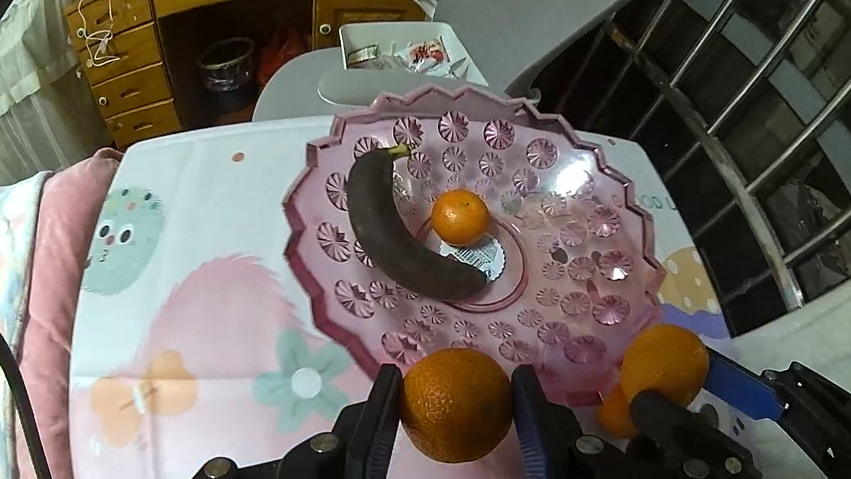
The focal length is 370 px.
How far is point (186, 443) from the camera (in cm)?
18.1
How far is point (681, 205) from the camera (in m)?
0.512
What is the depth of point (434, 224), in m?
0.274
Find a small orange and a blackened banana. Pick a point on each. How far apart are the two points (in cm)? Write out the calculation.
Small orange: at (458, 214), depth ≈ 26.5 cm
Blackened banana: at (435, 276), depth ≈ 24.6 cm
Difference in the image plane ≈ 4.8 cm
Depth difference = 26.5 - 24.6 = 1.9 cm
Total distance = √(difference in the image plane² + depth difference²) = √(4.8² + 1.9²) = 5.2 cm
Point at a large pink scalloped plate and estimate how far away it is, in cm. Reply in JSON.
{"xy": [573, 295], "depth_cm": 27.5}
